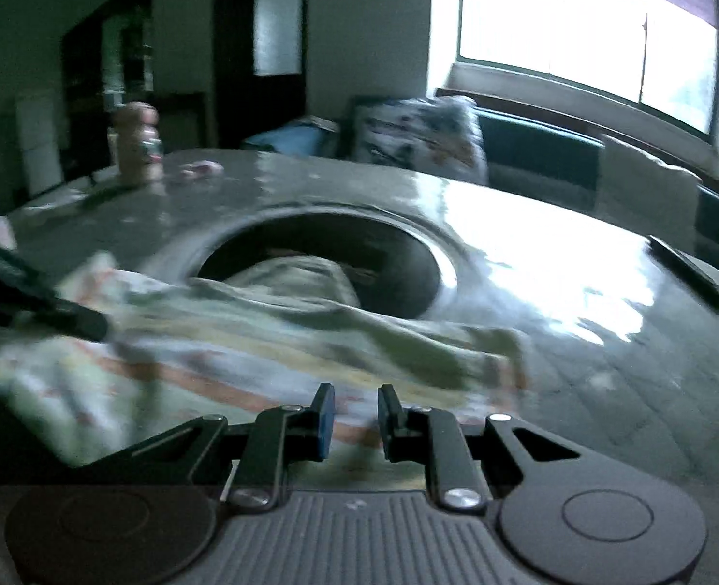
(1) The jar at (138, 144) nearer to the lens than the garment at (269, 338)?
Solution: no
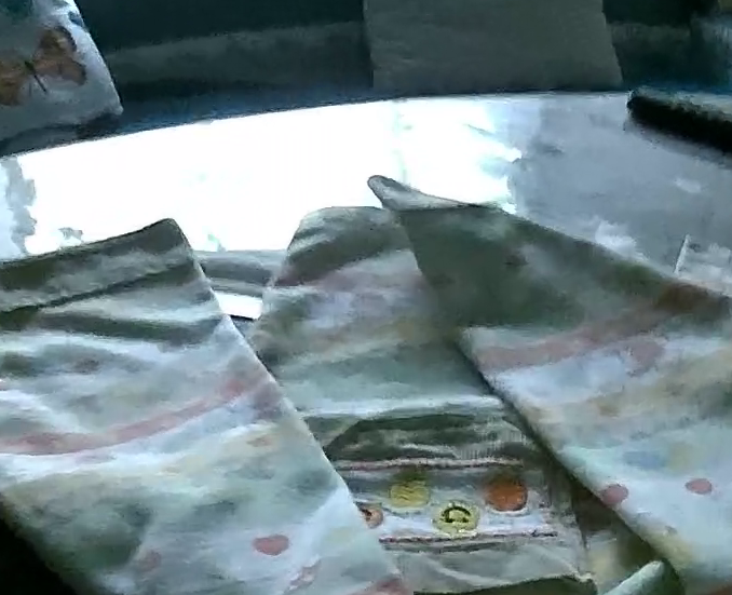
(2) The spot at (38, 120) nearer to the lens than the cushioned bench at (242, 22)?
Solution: yes
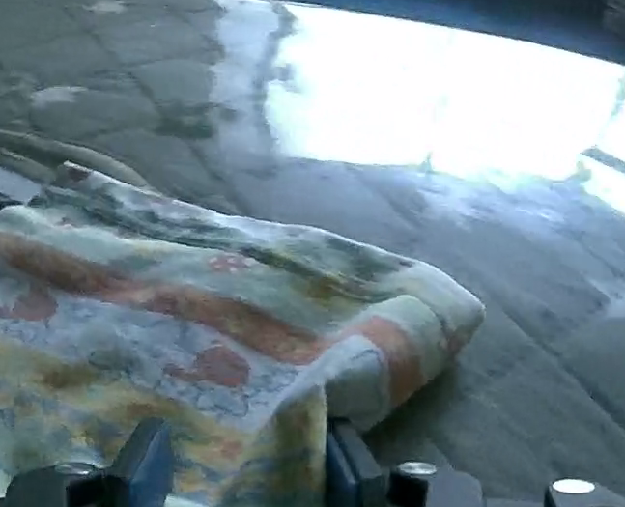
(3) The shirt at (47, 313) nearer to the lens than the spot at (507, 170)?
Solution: yes
